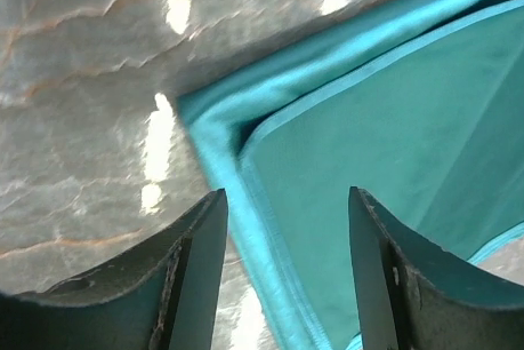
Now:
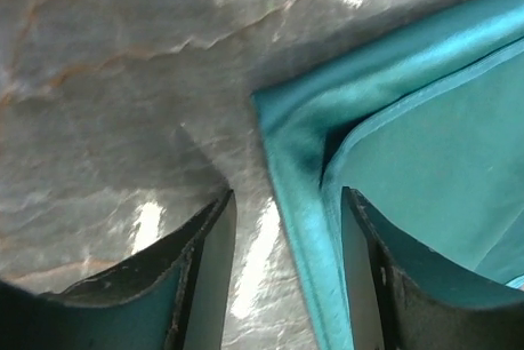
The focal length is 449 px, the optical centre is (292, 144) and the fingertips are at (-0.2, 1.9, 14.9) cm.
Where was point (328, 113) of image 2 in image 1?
[237, 111]
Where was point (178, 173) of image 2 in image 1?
[127, 164]
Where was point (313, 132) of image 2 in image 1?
[226, 126]
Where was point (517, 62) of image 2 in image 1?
[396, 69]
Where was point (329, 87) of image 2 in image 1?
[236, 91]
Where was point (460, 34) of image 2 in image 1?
[336, 48]
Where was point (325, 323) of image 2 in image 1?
[269, 299]
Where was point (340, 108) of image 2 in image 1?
[247, 106]
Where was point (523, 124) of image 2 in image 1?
[416, 119]
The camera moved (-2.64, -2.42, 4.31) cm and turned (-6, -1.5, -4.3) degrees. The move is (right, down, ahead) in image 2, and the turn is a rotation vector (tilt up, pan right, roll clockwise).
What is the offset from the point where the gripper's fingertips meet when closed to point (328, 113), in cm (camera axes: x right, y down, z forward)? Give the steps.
Same point in image 1: (237, 111)
Lens distortion: small
Without the rotation = (237, 111) rotated by (6, 1.5, 4.3) degrees = (253, 60)
Parallax in x = 253 - 328 = -75 px
Pixels from centre = 253 - 292 = -39 px
Depth = (focal length × move right - pixels from centre × move ahead) / parallax = (449 × (-2.64) - (-39) × 4.31) / (-75) = (-1185.36 - (-168.09)) / (-75) = -1017.27 / (-75) = 13.6 cm
Right of the camera = (x - centre x) × depth / focal length = (328 - 292) × 13.6 / 449 = 1.1 cm
Down from the camera = (y - centre y) × depth / focal length = (113 - 144) × 13.6 / 449 = -0.9 cm
From the fingertips = (right, down, depth) - fingertips = (1.1, -0.9, 13.6) - (-0.2, 1.9, 14.9) = (1.3, -2.8, -1.3) cm
If I closed now, would that point be between the fingertips? no
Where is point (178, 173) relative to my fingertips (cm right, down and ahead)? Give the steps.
Same point in image 1: (127, 164)
Lens distortion: small
Without the rotation = (127, 164) rotated by (6, 1.5, 4.3) degrees = (141, 105)
Parallax in y = 105 - 173 = -68 px
Pixels from centre = 105 - 144 = -39 px
Depth = (focal length × move down - pixels from centre × move ahead) / parallax = (449 × (-2.42) - (-39) × 4.31) / (-68) = (-1086.58 - (-168.09)) / (-68) = -918.49 / (-68) = 13.5 cm
Right of the camera = (x - centre x) × depth / focal length = (178 - 292) × 13.5 / 449 = -3.4 cm
Down from the camera = (y - centre y) × depth / focal length = (173 - 144) × 13.5 / 449 = 0.9 cm
From the fingertips = (right, down, depth) - fingertips = (-3.4, 0.9, 13.5) - (-0.2, 1.9, 14.9) = (-3.2, -1.0, -1.4) cm
If I closed now, would that point be between the fingertips? maybe
